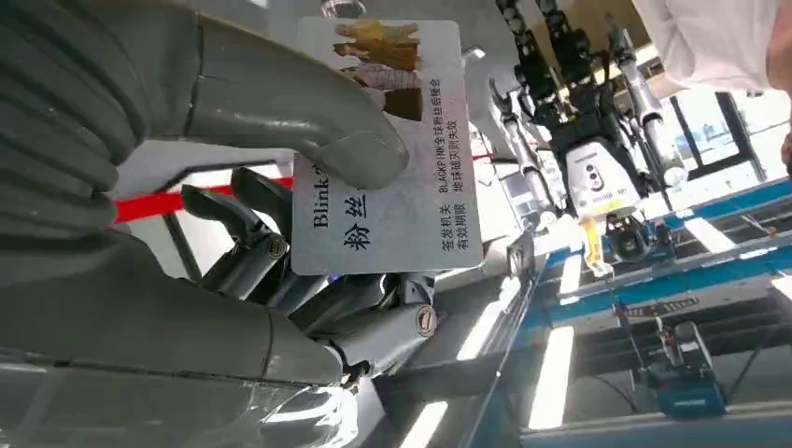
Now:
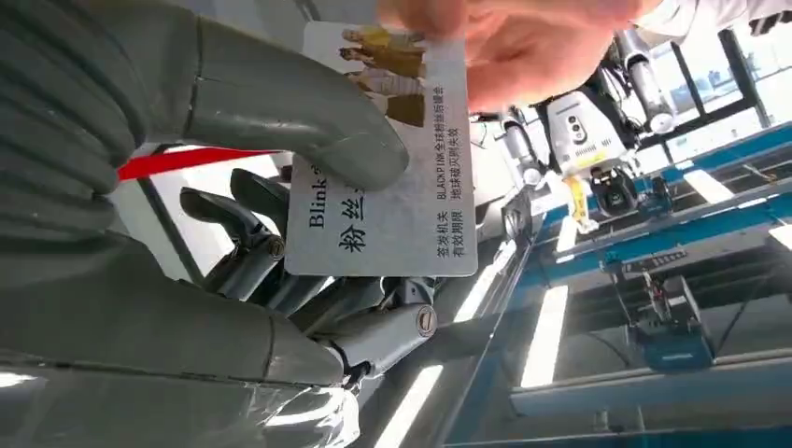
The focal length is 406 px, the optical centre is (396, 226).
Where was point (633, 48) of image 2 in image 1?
[648, 105]
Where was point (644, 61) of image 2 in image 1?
[659, 118]
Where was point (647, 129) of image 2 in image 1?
[661, 180]
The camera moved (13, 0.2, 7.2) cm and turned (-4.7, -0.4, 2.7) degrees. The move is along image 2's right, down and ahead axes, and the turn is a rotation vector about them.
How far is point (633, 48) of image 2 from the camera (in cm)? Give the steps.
Match in image 1: (648, 105)
Lens distortion: small
With the camera's turn undone = (648, 105) rotated by (4.7, 0.4, -2.7) degrees = (653, 55)
Parallax in x = 653 − 633 = 20 px
Pixels from centre = 653 − 396 = 257 px
Depth = (focal length × move right − pixels from centre × move ahead) / parallax = (406 × 13 − 257 × 7.2) / 20 = (5278 − 1850.4) / 20 = 3427.6 / 20 = 171.4 cm
